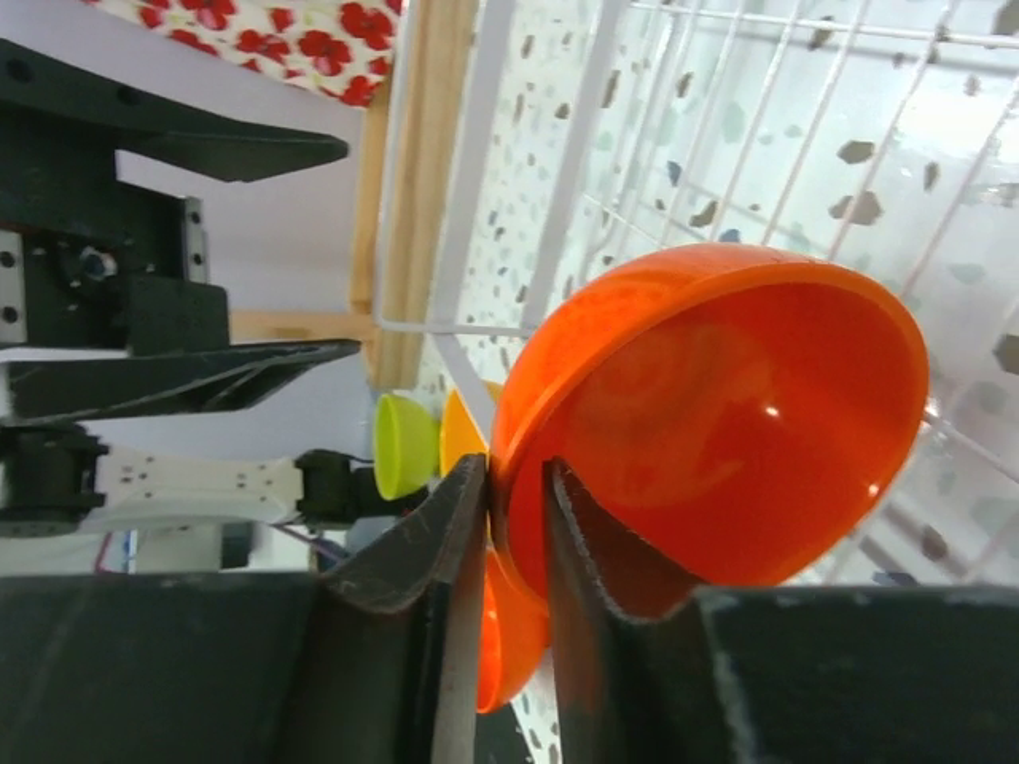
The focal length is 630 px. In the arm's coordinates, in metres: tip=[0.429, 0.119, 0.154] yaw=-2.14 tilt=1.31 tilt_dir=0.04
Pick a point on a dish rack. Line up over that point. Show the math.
Dish rack: at (839, 131)
Where the gripper would land: (801, 455)
Gap right in the picture: about -0.021 m (as if seen from straight overhead; perspective puts the point's pixel right of the landing spot)
Gap up in the picture: about 0.117 m
Picture right, in the arm's axes = (cos(yaw), sin(yaw)) = (cos(-2.14), sin(-2.14)) = (-0.539, -0.842)
Picture up, in the arm's axes = (-sin(yaw), cos(yaw)) = (0.842, -0.539)
Move = gap right * picture right + gap up * picture up = -0.021 * (-0.539, -0.842) + 0.117 * (0.842, -0.539) = (0.110, -0.045) m
New position = tip + move = (0.429, 0.119) + (0.110, -0.045) = (0.539, 0.074) m
Distance to move = sqrt(0.110^2 + (-0.045)^2) = 0.119 m
Lined up to begin with (within 0.02 m)? 0.119 >= 0.02, so no
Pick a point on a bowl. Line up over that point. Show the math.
Bowl: at (730, 390)
Where the gripper would land: (801, 455)
Gap right in the picture: about -0.013 m
Gap up in the picture: about 0.020 m
Picture right, in the arm's axes = (cos(yaw), sin(yaw)) = (cos(-2.14), sin(-2.14)) = (-0.539, -0.842)
Picture up, in the arm's axes = (-sin(yaw), cos(yaw)) = (0.842, -0.539)
Move = gap right * picture right + gap up * picture up = -0.013 * (-0.539, -0.842) + 0.020 * (0.842, -0.539) = (0.024, 0.000) m
New position = tip + move = (0.429, 0.119) + (0.024, 0.000) = (0.453, 0.119) m
Distance to move = sqrt(0.024^2 + 0.000^2) = 0.024 m
Lined up to begin with (within 0.02 m)? 0.024 >= 0.02, so no
